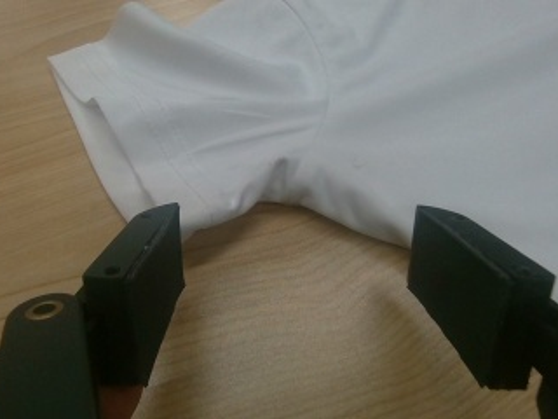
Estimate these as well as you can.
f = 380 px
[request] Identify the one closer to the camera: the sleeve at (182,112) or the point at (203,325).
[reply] The point at (203,325)
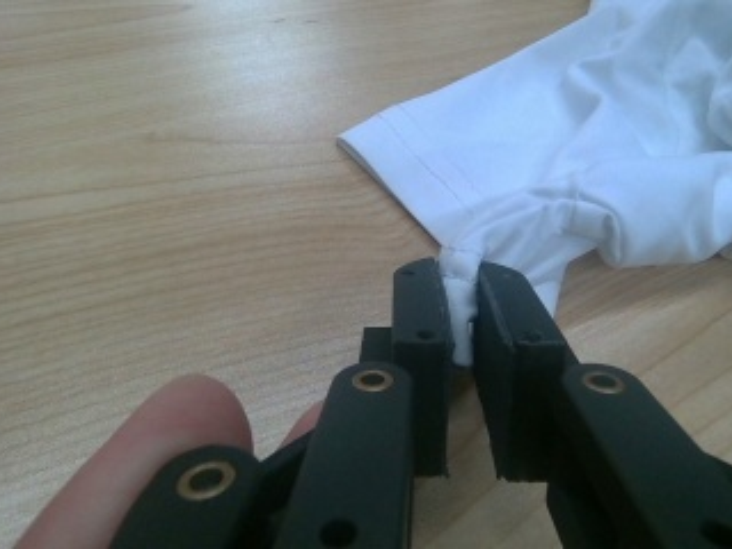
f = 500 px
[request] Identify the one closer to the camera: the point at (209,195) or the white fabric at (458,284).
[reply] The white fabric at (458,284)
